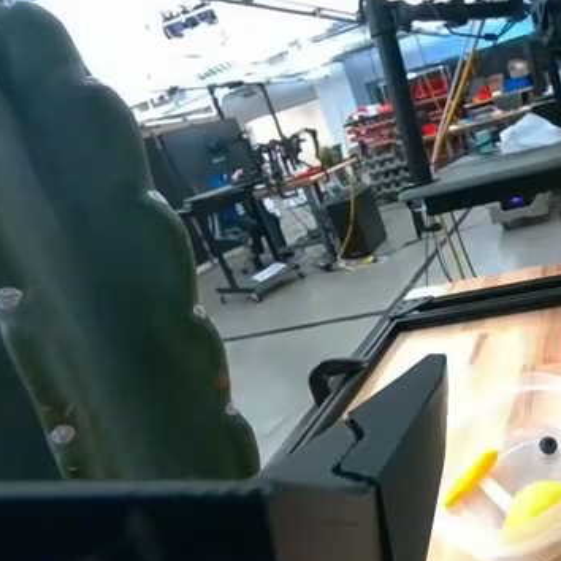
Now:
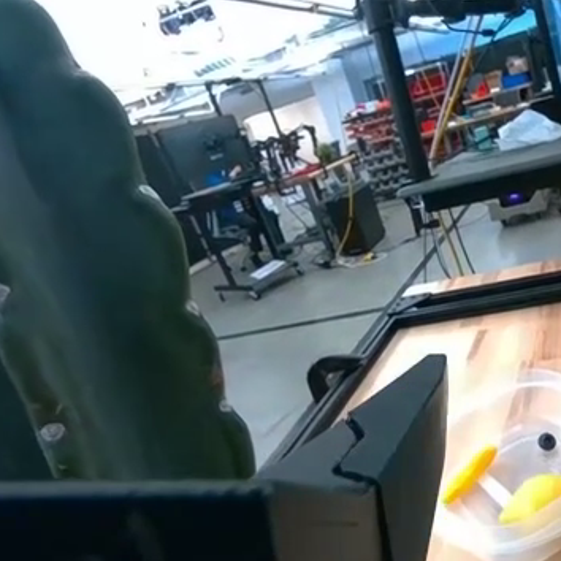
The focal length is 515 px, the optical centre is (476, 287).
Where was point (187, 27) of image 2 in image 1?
[190, 31]
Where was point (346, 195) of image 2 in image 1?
[347, 198]
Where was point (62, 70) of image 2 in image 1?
[74, 78]
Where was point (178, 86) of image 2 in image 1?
[181, 89]
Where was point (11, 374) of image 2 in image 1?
[22, 377]
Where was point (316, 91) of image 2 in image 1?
[318, 94]
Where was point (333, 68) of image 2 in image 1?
[335, 72]
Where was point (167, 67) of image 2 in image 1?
[170, 71]
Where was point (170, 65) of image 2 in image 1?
[173, 69]
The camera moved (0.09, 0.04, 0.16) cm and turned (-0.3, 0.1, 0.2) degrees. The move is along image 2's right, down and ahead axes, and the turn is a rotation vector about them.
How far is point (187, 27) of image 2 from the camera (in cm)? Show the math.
Same point in image 1: (190, 31)
Lens distortion: small
With the camera's turn undone = (190, 31) rotated by (0.3, -0.1, -0.2) degrees = (187, 28)
Shift in y = 28 - 27 = 1 px, too small to triangulate
Estimated depth ≈ 432.6 cm
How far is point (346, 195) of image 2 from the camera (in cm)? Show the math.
Same point in image 1: (347, 198)
Lens distortion: small
With the camera's turn undone = (347, 198) rotated by (0.3, -0.1, -0.2) degrees = (346, 196)
Shift in y = 196 - 195 = 1 px, too small to triangulate
Estimated depth ≈ 414.1 cm
